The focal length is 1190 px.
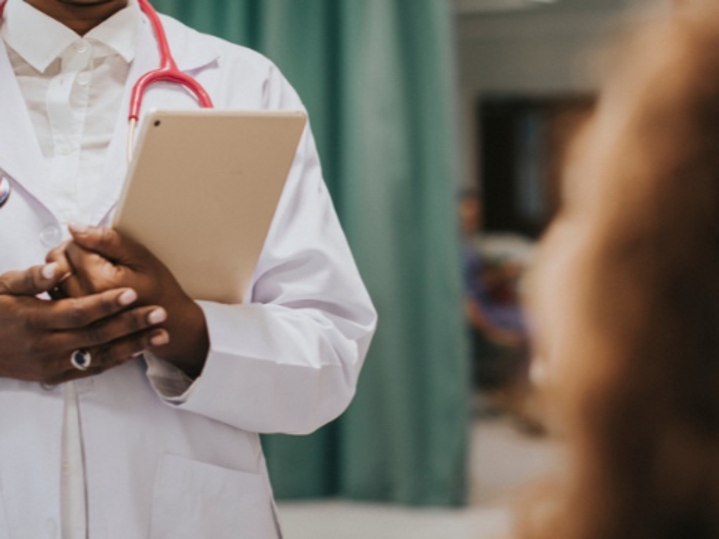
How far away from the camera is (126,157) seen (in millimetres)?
1074

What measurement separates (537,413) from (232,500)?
570mm

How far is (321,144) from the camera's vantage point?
12.5 ft

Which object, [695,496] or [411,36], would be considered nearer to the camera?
[695,496]

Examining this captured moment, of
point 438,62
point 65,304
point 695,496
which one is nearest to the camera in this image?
point 695,496

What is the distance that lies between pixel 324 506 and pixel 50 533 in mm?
2813

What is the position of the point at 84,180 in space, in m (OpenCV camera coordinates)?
(-0.25, -0.08, 1.09)

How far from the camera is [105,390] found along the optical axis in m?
1.04

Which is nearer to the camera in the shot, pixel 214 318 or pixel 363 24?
pixel 214 318

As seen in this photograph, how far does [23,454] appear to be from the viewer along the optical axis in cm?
102

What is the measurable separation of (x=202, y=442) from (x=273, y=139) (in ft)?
1.01

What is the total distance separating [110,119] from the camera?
1124 mm

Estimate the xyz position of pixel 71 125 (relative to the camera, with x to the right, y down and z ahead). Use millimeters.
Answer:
(-273, -137, 1116)

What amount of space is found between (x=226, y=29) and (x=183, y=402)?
3.00 m

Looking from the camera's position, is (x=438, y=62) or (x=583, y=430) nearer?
(x=583, y=430)

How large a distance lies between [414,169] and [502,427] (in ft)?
7.28

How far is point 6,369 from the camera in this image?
0.96 m

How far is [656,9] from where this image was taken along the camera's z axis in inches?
20.3

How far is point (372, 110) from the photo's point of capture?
3.69 m

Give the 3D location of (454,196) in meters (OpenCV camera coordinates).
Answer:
(0.30, -0.23, 3.71)

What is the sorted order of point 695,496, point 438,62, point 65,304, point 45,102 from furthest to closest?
point 438,62 > point 45,102 > point 65,304 > point 695,496

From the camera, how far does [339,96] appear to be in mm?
3797

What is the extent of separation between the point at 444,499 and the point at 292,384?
2777 millimetres
